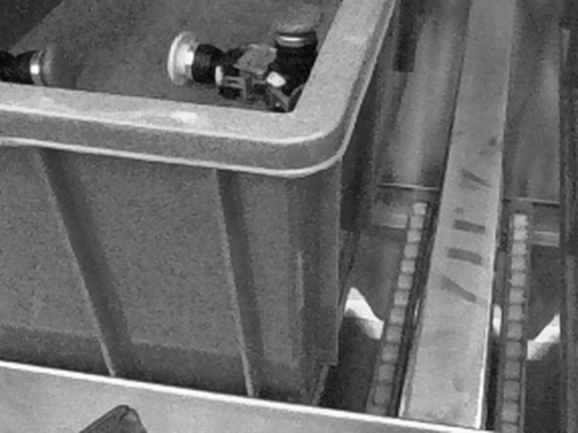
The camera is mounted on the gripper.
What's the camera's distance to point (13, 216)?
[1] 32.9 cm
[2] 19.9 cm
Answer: 1
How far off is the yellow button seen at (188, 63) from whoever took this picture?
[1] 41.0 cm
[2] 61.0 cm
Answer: 2
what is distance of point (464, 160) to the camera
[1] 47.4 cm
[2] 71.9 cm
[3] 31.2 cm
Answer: 1
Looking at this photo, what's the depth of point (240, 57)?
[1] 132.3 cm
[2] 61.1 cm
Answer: 2
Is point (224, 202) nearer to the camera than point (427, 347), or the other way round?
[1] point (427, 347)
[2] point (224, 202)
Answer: 2
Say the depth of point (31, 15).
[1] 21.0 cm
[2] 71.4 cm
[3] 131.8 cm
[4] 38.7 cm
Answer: 2
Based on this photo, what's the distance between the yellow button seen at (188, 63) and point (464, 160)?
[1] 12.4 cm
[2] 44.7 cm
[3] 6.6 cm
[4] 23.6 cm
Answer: 4
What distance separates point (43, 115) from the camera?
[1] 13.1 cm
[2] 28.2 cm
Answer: 2
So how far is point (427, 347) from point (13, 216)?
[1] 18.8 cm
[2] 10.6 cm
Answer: 1
